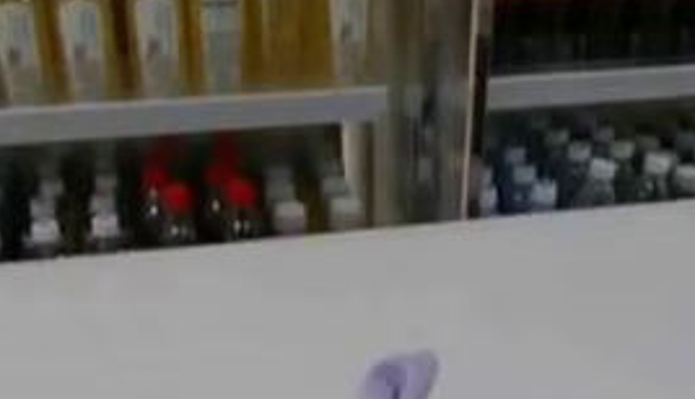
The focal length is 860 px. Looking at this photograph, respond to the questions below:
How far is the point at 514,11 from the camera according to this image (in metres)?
1.033

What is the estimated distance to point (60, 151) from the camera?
1179 mm

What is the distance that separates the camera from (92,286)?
1.354 feet

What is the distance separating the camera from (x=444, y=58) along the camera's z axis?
897 mm

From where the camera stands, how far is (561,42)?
106.6cm

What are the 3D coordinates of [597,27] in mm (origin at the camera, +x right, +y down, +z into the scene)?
(310, -212, 1069)

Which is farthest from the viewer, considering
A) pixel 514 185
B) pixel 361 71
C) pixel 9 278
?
pixel 514 185

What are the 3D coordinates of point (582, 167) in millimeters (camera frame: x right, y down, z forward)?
(314, -42, 1150)

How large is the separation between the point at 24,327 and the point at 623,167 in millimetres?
951

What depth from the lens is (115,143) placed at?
1.165m

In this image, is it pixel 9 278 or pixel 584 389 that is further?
pixel 9 278

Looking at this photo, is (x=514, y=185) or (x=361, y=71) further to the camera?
(x=514, y=185)

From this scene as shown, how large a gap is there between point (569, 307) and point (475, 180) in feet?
1.838

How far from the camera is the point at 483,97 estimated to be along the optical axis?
93.9 centimetres

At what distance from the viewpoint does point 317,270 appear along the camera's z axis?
1.409 feet

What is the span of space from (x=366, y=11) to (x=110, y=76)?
0.965ft

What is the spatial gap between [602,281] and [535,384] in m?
0.100

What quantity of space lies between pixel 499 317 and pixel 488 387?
0.055 meters

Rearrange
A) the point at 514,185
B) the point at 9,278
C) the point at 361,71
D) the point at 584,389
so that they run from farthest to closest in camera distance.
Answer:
the point at 514,185 → the point at 361,71 → the point at 9,278 → the point at 584,389

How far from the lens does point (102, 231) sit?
3.258 ft

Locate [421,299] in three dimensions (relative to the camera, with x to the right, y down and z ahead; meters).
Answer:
(0.035, 0.048, 0.408)

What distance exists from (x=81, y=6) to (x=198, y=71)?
5.56 inches
